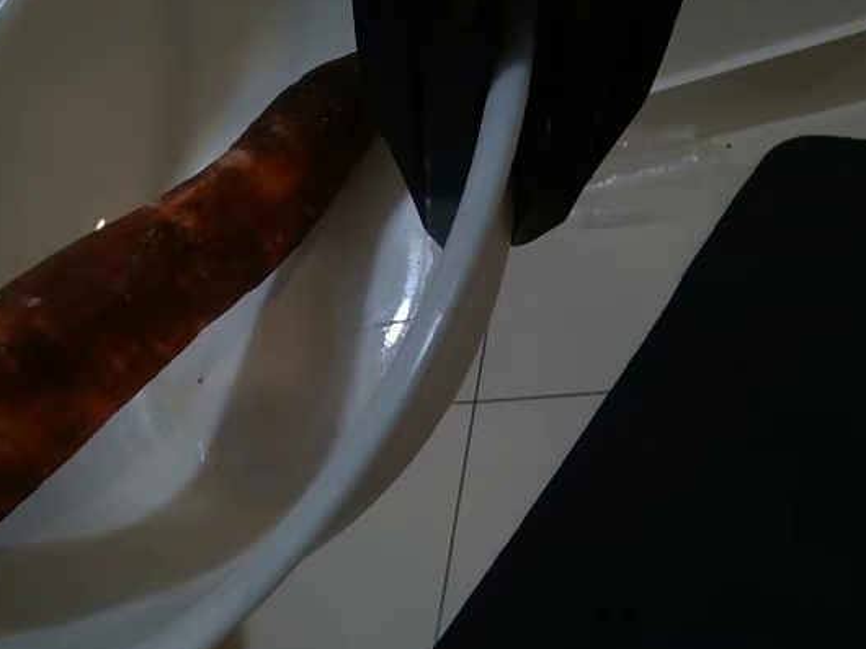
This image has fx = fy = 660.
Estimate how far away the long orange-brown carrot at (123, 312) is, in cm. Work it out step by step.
True size ≈ 2.3 cm
Edges: (68, 249), (168, 363)
Size in pixels = √((168 - 68)² + (363 - 249)²) = 152 px
Depth = focal length × true size / size in pixels = 660 × 2.3 / 152 = 10.0 cm
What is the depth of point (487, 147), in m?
0.065
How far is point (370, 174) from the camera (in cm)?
12.7
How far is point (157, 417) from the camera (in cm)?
13.8
